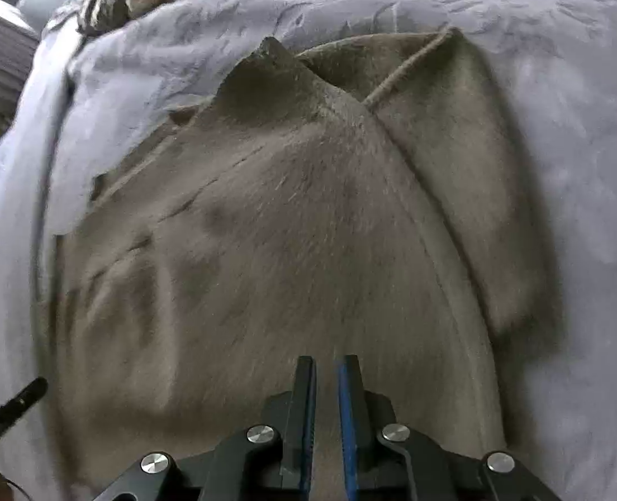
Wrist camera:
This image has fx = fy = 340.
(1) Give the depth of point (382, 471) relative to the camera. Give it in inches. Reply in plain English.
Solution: The camera is separated from point (382, 471) by 2.5 inches.
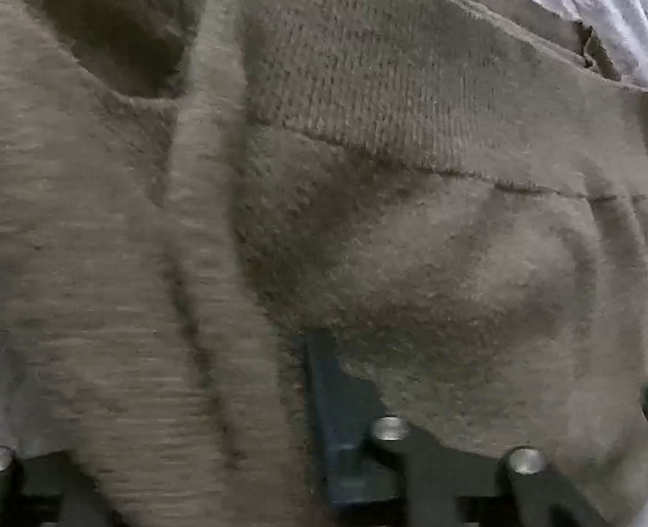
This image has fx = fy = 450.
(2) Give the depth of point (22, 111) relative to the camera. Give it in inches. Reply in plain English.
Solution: The camera is separated from point (22, 111) by 3.0 inches.
